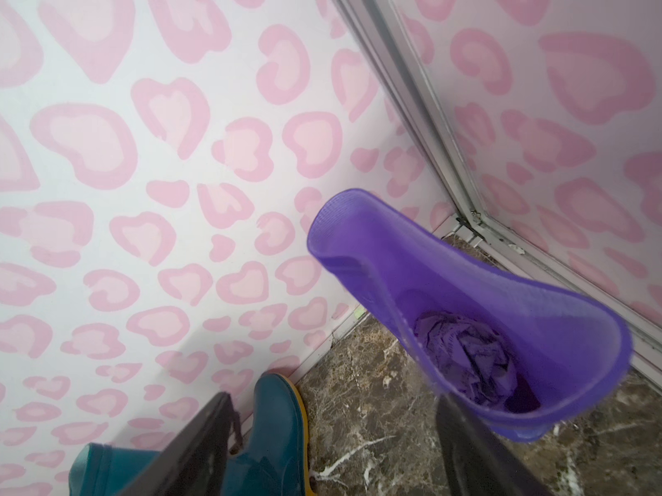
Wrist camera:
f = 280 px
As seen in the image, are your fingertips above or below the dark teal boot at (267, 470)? above
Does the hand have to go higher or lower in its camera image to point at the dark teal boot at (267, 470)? down
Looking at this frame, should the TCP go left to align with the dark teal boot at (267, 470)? yes
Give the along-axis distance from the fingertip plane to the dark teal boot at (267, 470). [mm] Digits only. 139
